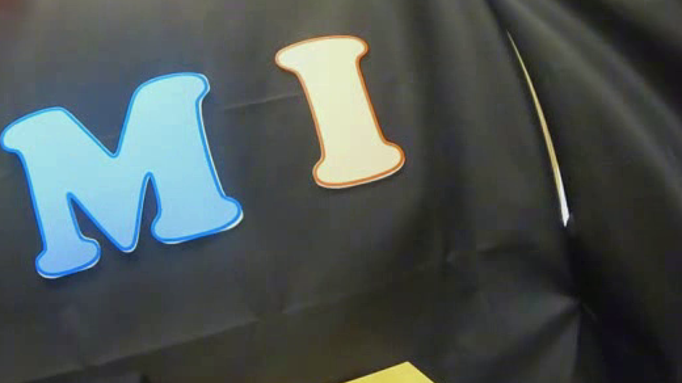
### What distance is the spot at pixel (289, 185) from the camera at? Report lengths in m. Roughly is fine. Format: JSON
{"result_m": 0.68}

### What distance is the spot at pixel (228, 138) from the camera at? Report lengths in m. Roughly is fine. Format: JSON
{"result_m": 0.65}

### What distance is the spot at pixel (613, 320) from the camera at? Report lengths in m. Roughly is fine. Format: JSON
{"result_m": 0.60}

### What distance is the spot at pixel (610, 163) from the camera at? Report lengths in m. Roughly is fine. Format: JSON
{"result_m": 0.59}

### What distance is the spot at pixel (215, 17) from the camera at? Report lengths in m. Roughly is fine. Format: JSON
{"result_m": 0.66}

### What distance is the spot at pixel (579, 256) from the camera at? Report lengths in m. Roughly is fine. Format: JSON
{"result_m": 0.67}

